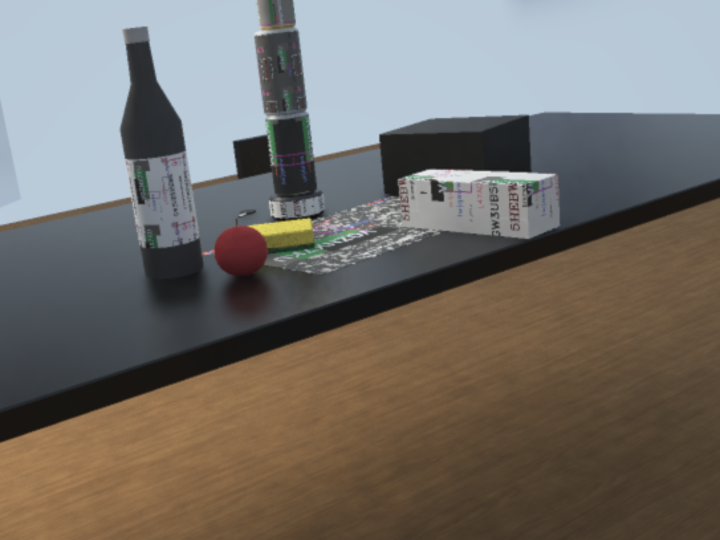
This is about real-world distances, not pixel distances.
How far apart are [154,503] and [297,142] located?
924 millimetres

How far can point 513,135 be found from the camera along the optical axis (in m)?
1.488

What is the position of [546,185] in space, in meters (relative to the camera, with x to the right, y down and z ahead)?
(0.229, -0.104, 1.148)

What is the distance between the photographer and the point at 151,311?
100.0cm

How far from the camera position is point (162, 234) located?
1.116 m

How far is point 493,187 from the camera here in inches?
45.19

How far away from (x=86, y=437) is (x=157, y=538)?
58.4 centimetres

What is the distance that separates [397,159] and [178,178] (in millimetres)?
478

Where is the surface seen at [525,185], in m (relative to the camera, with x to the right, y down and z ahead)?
(0.198, -0.101, 1.116)

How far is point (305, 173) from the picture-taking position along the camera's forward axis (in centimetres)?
138.3

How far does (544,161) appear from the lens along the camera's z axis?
166.2 cm

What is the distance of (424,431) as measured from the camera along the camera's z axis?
6.917 feet

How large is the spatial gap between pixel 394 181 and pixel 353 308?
1.844 feet

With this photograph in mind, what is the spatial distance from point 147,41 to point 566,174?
736 mm

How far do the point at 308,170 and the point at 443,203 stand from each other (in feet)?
0.870

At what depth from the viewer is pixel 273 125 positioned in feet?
4.474

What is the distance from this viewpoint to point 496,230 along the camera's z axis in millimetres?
1162

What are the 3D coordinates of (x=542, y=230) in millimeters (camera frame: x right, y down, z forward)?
(226, -49, 1153)
